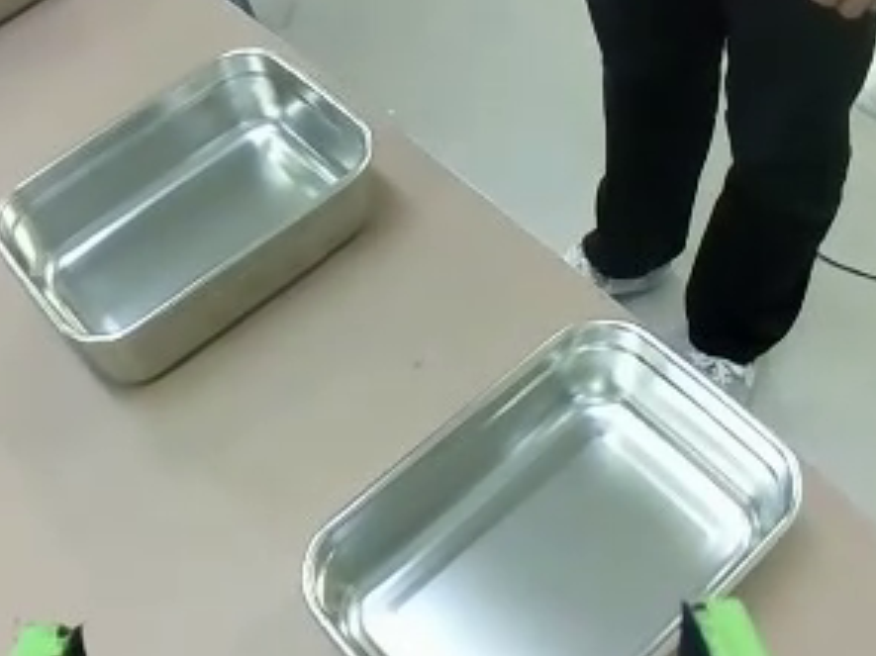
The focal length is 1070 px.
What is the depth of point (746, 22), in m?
0.94
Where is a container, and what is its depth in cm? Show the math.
Location: (218, 191)
Edge pixels: (46, 310), (342, 106)
Size in the image = √((342 − 46)² + (310 − 106)²) = 359 px
True size ≈ 19.0 cm
Distance = focal length × true size / size in the image = 1070 × 19.0 / 359 = 56.6 cm
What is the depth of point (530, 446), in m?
0.47
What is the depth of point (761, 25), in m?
0.92
